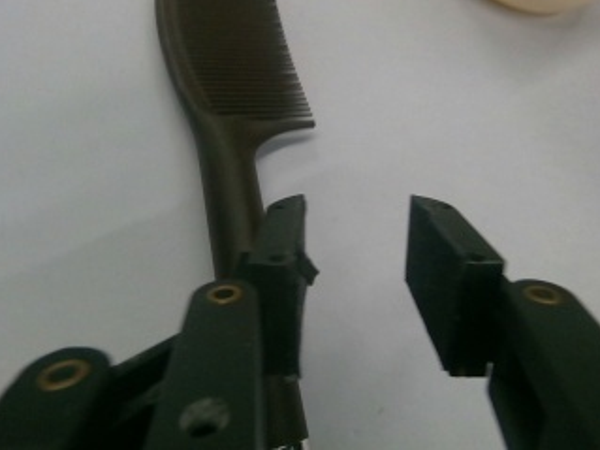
the depth at the comb at pixel 237,74, in m? Round it.
Answer:
0.17 m
the spot at 104,34 or the spot at 401,38 nearer to camera
Answer:
The spot at 104,34
Which lies at a shorter distance from the camera: the spot at 354,403 or the spot at 183,55?
Answer:
The spot at 354,403
Relative to the camera, is the spot at 356,228 farther off than the spot at 94,298?
Answer:
Yes
